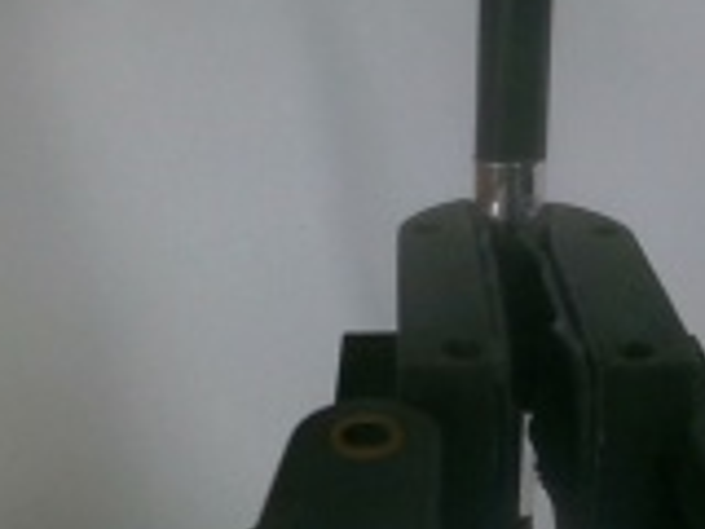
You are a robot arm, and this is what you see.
the spot at pixel (204, 350) depth value:
20.2 cm
the spot at pixel (337, 204) depth value:
21.1 cm
the spot at pixel (632, 346) depth value:
7.3 cm
the spot at pixel (200, 385) depth value:
19.9 cm
the spot at pixel (469, 504) depth value:
7.4 cm
the spot at pixel (257, 288) depth value:
20.6 cm
